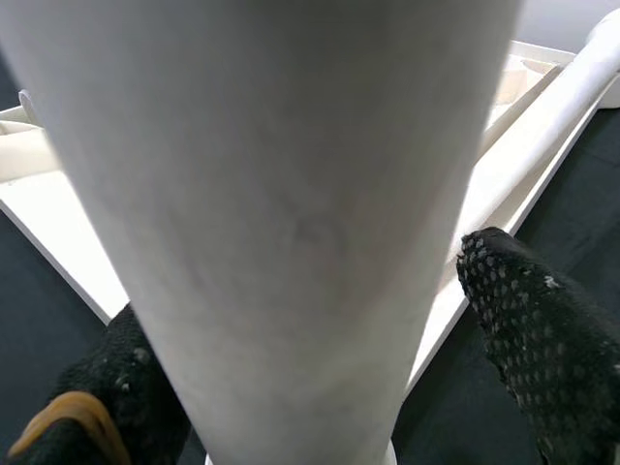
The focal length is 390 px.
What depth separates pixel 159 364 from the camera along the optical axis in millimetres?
62

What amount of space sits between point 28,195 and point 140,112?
0.260 m

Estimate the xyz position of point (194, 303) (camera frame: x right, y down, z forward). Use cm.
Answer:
(-1.6, 1.0, 5.4)

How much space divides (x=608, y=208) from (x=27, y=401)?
0.329 m

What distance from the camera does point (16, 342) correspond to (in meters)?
0.184

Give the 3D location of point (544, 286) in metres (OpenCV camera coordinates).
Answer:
(0.042, 0.009, 0.069)

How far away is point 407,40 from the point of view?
3.8 centimetres

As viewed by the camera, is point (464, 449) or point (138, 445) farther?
point (464, 449)

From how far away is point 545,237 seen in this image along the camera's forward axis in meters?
0.225

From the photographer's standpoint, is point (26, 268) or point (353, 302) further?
point (26, 268)

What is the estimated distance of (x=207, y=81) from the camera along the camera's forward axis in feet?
0.129

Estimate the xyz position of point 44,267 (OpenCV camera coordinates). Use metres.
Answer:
(-0.148, 0.019, 0.216)

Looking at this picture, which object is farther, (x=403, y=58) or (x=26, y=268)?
(x=26, y=268)

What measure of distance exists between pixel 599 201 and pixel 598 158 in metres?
0.053

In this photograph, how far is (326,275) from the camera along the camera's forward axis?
0.165 ft

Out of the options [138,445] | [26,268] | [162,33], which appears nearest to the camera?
[162,33]

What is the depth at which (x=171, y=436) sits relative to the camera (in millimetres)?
64

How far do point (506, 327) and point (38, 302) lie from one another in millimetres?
217

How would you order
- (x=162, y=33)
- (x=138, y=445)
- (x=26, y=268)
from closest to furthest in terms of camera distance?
1. (x=162, y=33)
2. (x=138, y=445)
3. (x=26, y=268)

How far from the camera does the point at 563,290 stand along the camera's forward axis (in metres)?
0.068

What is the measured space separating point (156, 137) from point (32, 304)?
20.6 cm

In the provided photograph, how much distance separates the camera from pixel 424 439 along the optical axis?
0.469 ft
